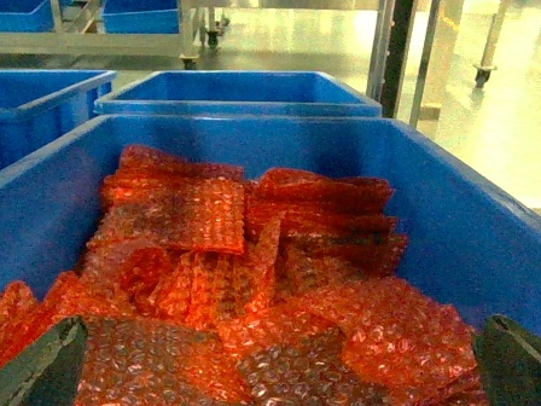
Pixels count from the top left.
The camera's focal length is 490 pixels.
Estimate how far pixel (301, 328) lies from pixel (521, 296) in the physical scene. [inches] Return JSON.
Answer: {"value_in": 4.8}
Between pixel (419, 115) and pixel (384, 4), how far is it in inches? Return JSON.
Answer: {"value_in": 7.5}
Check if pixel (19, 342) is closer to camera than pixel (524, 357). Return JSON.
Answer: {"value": false}
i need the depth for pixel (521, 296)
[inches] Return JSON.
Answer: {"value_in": 10.6}
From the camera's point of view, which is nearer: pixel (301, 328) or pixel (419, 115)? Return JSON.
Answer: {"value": "pixel (301, 328)"}
